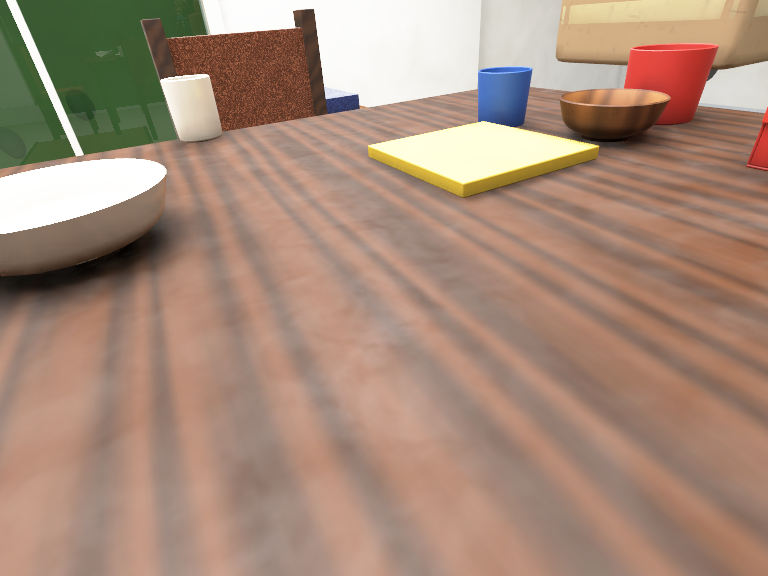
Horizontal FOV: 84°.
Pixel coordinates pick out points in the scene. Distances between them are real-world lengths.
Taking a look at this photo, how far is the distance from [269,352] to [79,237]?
17.8 centimetres

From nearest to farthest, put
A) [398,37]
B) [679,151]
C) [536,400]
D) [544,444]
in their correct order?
[544,444] < [536,400] < [679,151] < [398,37]

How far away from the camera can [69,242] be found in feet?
0.983

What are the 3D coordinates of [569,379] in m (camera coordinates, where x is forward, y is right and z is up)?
(0.210, 0.092, -0.045)

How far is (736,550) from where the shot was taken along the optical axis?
0.141 meters

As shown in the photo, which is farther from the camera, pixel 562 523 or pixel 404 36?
pixel 404 36

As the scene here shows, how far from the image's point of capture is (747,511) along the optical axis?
0.151 m

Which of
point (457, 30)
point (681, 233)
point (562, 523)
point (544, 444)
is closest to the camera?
point (562, 523)

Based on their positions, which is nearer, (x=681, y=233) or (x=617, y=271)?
(x=617, y=271)

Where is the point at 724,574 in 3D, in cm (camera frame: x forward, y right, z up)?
(13.5, 10.8, -9.1)

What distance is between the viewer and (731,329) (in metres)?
0.233

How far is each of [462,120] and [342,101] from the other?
1.586 m

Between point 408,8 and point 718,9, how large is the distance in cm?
294.8

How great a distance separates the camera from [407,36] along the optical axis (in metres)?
3.201

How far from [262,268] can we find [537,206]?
9.94 inches

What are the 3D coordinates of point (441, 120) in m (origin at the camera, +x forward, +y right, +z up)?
(0.738, 0.100, 0.291)

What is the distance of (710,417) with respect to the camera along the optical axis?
0.608 feet

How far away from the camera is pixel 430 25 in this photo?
10.665ft

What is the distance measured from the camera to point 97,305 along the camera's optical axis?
0.297 m

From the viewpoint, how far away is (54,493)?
6.90 inches

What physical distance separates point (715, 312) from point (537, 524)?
0.181 m

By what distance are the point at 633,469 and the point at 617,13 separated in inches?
36.64
